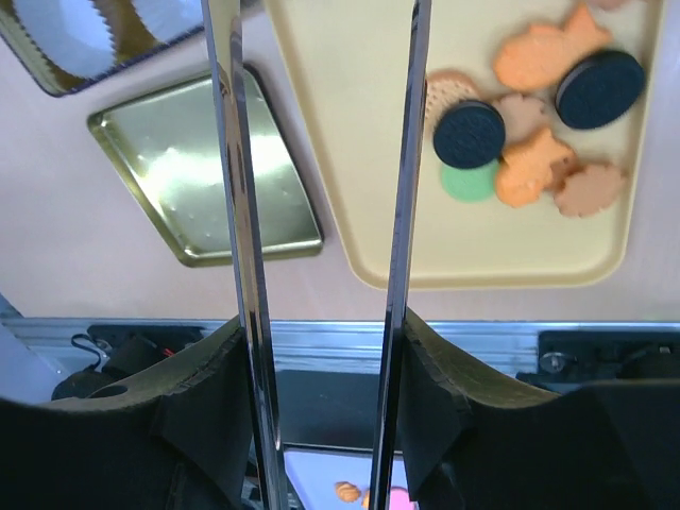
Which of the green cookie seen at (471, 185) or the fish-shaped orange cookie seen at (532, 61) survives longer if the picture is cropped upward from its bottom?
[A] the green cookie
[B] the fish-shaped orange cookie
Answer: [B] the fish-shaped orange cookie
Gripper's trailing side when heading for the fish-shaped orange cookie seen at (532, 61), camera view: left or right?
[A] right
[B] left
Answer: [B] left
